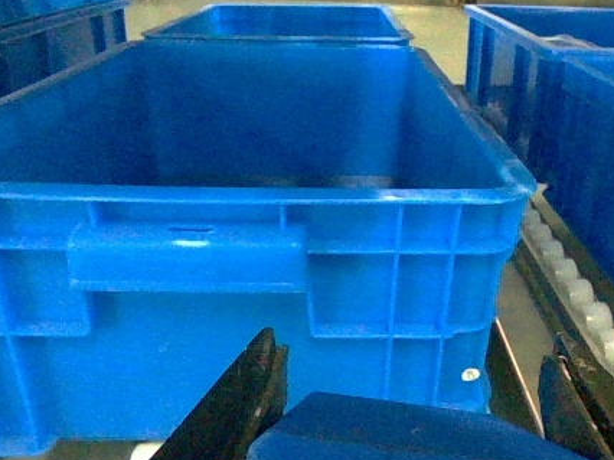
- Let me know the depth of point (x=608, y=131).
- 48.7 centimetres.
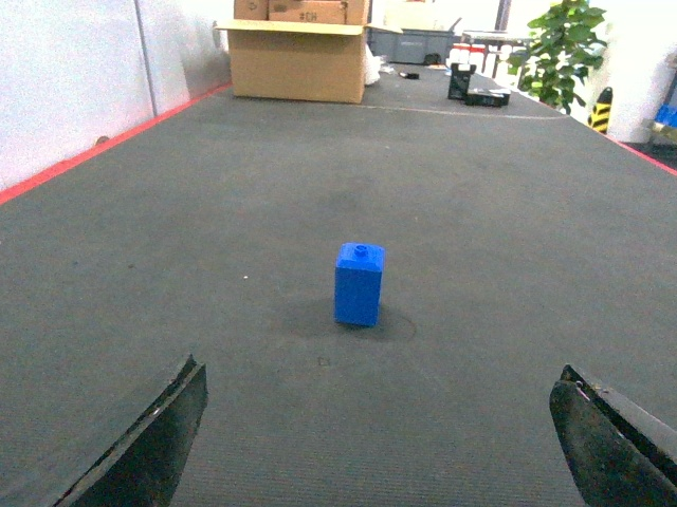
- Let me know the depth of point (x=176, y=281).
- 50.0 centimetres.
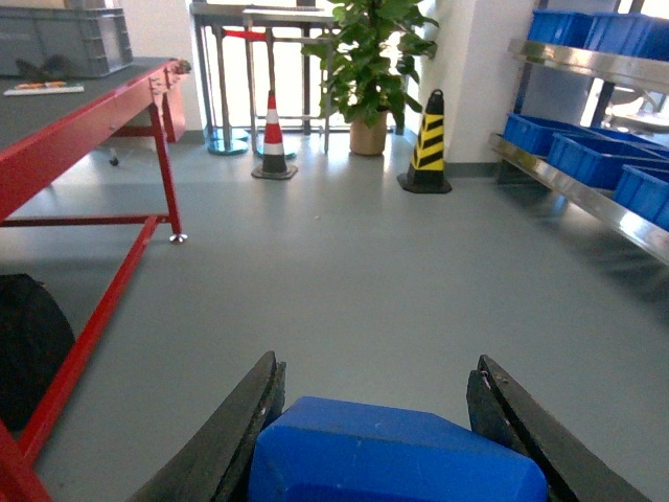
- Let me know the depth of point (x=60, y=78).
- 147.3 centimetres.
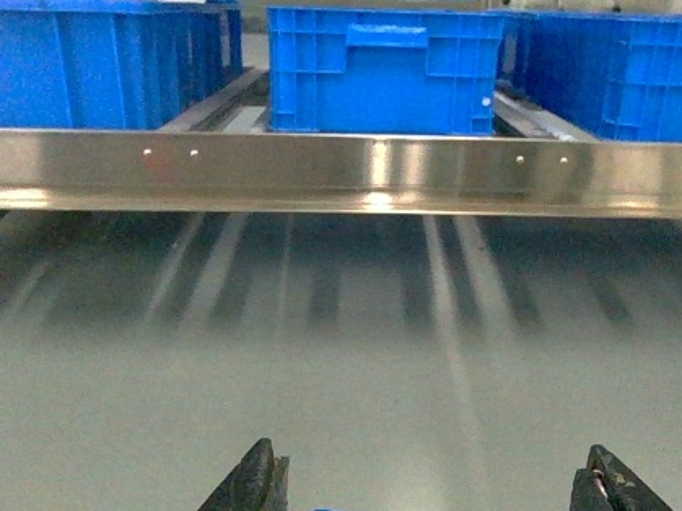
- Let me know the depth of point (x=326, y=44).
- 88.4 centimetres.
